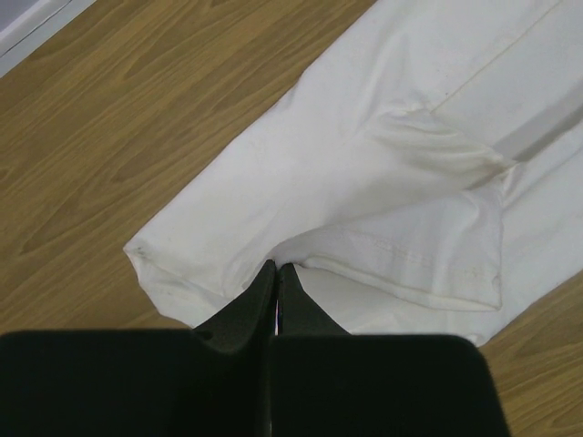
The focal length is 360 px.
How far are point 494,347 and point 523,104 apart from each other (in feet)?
0.644

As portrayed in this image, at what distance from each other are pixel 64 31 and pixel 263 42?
0.184m

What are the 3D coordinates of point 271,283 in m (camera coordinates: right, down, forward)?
(-0.007, 0.020, 0.115)

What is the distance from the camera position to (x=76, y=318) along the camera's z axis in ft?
1.117

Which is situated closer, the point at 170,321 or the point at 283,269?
the point at 283,269

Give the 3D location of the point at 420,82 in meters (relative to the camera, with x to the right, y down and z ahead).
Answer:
(0.100, -0.111, 0.280)

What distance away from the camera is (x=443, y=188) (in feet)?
0.939

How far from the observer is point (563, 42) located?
266mm

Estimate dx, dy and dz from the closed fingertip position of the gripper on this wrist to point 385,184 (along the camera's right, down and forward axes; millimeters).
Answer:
(81, -50, 142)

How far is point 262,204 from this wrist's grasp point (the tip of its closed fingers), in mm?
158

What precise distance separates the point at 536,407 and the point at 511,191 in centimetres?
18.1

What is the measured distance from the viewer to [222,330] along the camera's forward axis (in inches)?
3.05

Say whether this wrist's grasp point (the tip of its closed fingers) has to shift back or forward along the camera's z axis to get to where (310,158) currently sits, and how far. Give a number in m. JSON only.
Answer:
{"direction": "forward", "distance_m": 0.146}

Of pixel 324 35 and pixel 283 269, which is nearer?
pixel 283 269

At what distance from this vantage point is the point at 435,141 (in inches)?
11.14

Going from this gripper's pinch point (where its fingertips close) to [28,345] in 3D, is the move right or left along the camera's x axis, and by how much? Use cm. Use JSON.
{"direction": "left", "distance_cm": 1.8}

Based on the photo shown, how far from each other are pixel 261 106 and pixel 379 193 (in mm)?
123

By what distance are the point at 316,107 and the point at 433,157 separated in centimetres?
10.2

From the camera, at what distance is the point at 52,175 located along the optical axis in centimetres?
33.0

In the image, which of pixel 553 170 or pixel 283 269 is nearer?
pixel 283 269

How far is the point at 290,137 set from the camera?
29.2 cm

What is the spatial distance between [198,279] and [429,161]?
8.61 inches

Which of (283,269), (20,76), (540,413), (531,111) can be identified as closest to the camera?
(283,269)

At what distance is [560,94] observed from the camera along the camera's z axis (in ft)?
0.881

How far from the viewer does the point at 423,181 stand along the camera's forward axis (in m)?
0.288

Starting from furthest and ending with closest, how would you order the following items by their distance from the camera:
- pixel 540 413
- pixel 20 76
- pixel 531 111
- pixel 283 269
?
1. pixel 20 76
2. pixel 540 413
3. pixel 531 111
4. pixel 283 269

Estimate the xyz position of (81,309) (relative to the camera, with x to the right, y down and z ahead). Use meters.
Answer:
(-0.204, 0.084, 0.339)
